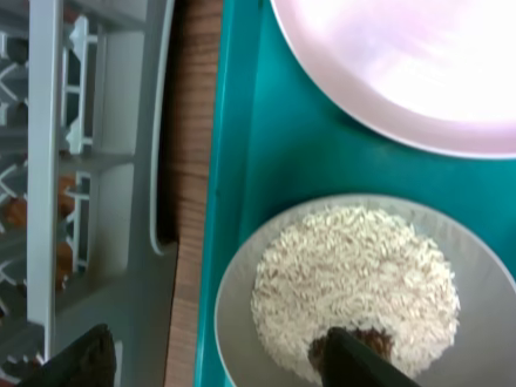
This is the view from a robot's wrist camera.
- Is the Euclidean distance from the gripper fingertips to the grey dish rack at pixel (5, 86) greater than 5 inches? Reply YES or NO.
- YES
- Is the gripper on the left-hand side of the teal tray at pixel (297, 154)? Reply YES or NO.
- YES
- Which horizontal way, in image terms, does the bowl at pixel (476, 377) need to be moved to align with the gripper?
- Left
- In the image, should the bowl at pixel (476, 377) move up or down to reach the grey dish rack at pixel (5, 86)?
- Up
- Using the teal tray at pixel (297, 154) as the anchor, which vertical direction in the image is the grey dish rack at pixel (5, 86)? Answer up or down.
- Up
